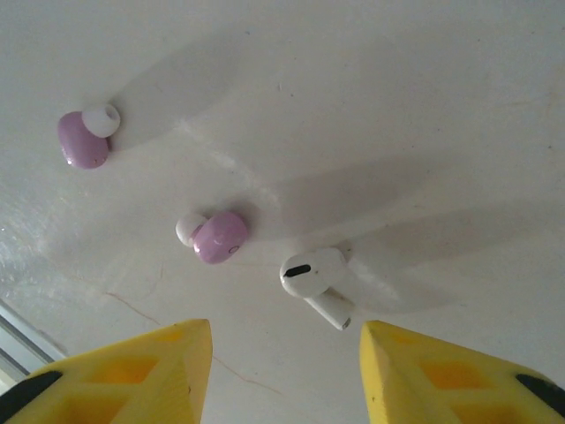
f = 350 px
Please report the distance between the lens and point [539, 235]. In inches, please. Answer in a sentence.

The camera sees point [539, 235] at a depth of 3.9 in.

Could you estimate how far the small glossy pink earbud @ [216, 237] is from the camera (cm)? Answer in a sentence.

From the lens, the small glossy pink earbud @ [216, 237] is about 12.1 cm away.

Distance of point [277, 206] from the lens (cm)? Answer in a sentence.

Seen from the camera, point [277, 206] lies at a depth of 12.2 cm.

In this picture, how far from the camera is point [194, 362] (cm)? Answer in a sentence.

From the viewpoint of this photo, point [194, 362] is 7.8 cm away.

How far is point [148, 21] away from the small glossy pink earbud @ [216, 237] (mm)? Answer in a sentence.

The direct distance between point [148, 21] and the small glossy pink earbud @ [216, 237] works out to 75 mm.

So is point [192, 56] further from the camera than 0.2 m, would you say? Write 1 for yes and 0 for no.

0

